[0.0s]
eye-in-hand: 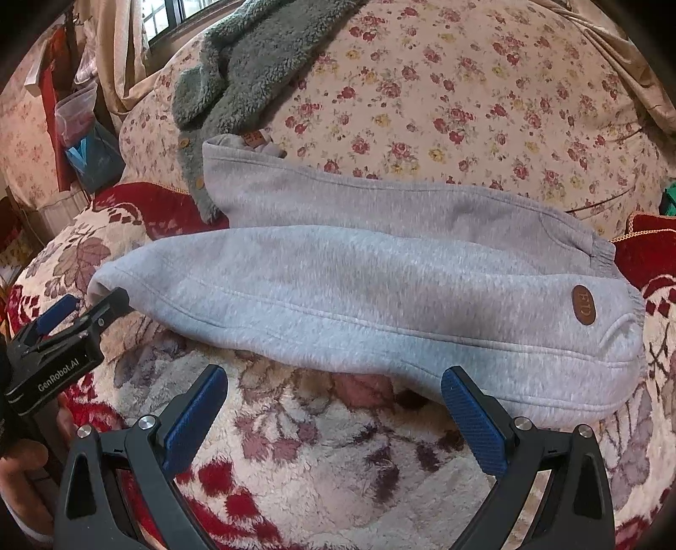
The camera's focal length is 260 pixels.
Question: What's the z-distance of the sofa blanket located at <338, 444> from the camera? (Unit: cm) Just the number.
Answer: 16

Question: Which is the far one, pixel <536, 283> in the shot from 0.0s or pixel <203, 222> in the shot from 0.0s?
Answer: pixel <203, 222> in the shot from 0.0s

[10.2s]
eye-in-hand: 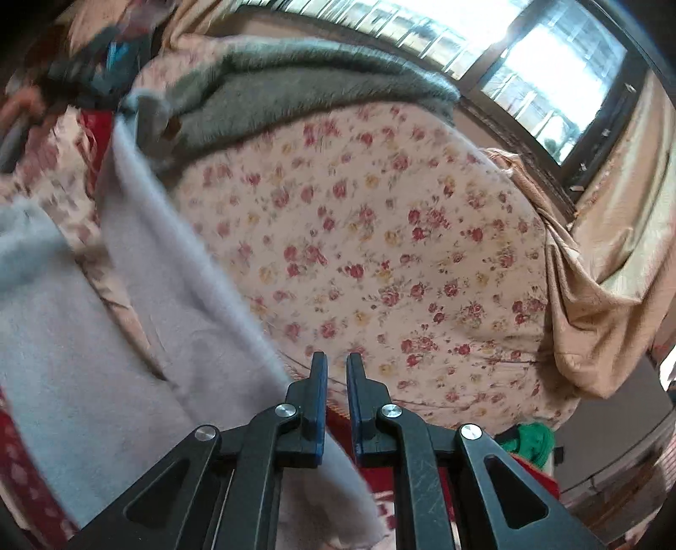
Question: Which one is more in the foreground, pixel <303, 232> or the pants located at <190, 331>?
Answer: pants located at <190, 331>

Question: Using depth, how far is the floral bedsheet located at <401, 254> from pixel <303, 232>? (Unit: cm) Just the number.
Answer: 17

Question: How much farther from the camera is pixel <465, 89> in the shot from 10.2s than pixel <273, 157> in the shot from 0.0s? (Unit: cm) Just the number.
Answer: 12

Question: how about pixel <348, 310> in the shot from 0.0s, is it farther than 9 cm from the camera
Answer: Yes

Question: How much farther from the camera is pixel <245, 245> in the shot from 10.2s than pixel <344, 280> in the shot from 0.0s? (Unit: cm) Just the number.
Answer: 20

